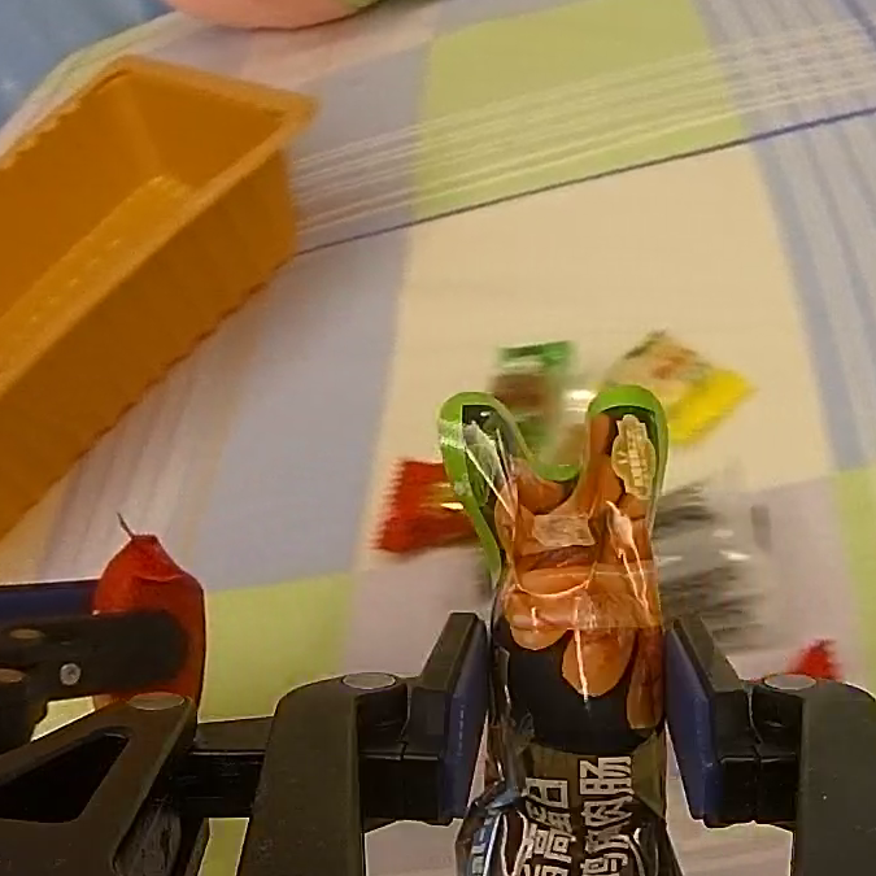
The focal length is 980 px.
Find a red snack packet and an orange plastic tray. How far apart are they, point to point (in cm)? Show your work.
Red snack packet: pixel (422, 514), depth ~ 28.3 cm
Orange plastic tray: pixel (69, 321), depth ~ 31.6 cm
Difference across the image ~ 15.1 cm
Depth difference = 31.6 - 28.3 = 3.3 cm
Straight-line distance = sqrt(difference across the image**2 + depth difference**2) = sqrt(15.1**2 + 3.3**2) = 15.5 cm
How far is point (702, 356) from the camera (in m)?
0.295
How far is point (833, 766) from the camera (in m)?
0.079
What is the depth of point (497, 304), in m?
0.356
